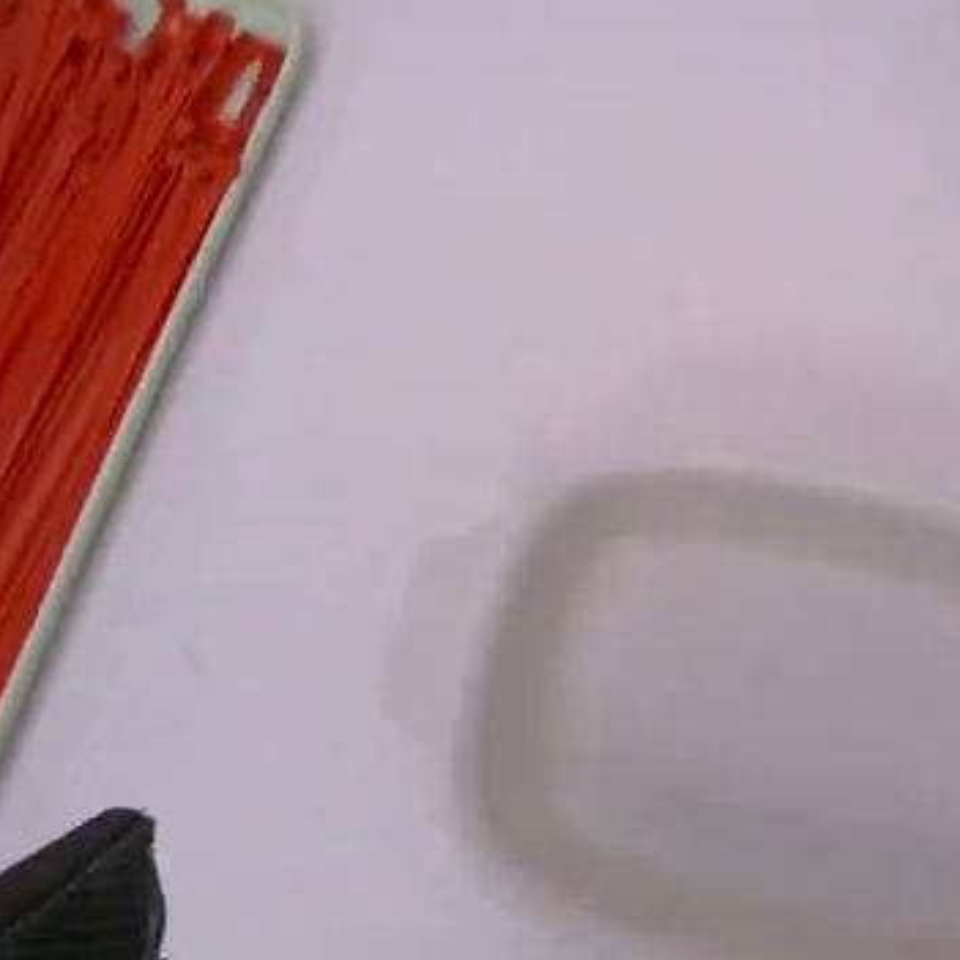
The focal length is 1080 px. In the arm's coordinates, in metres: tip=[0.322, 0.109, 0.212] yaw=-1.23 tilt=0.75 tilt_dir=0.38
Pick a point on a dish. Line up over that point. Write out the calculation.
Dish: pixel (797, 720)
Spot straight below the gripper: (679, 817)
Error right in the image ≈ 0.038 m
Error up in the image ≈ 0.029 m
Image right, in the arm's axes = (cos(yaw), sin(yaw)) = (cos(-1.23), sin(-1.23)) = (0.334, -0.942)
Image up, in the arm's axes = (-sin(yaw), cos(yaw)) = (0.942, 0.334)
Move = error right · image right + error up · image up = 0.038 · (0.334, -0.942) + 0.029 · (0.942, 0.334) = (0.040, -0.026) m
Target = tip + move = (0.322, 0.109) + (0.040, -0.026) = (0.362, 0.083) m
Distance to move = √(0.040² + (-0.026)²) = 0.048 m
Lined up before the move (within 0.02 m)? 0.048 ≥ 0.02, so no
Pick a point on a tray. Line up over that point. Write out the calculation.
Tray: pixel (263, 15)
Spot straight below the gripper: (679, 817)
Error right in the image ≈ -0.156 m
Error up in the image ≈ 0.300 m
Image right, in the arm's axes = (cos(yaw), sin(yaw)) = (cos(-1.23), sin(-1.23)) = (0.334, -0.942)
Image up, in the arm's axes = (-sin(yaw), cos(yaw)) = (0.942, 0.334)
Move = error right · image right + error up · image up = -0.156 · (0.334, -0.942) + 0.300 · (0.942, 0.334) = (0.230, 0.247) m
Target = tip + move = (0.322, 0.109) + (0.230, 0.247) = (0.552, 0.356) m
Distance to move = √(0.230² + 0.247²) = 0.338 m
Lined up before the move (within 0.02 m)? 0.338 ≥ 0.02, so no
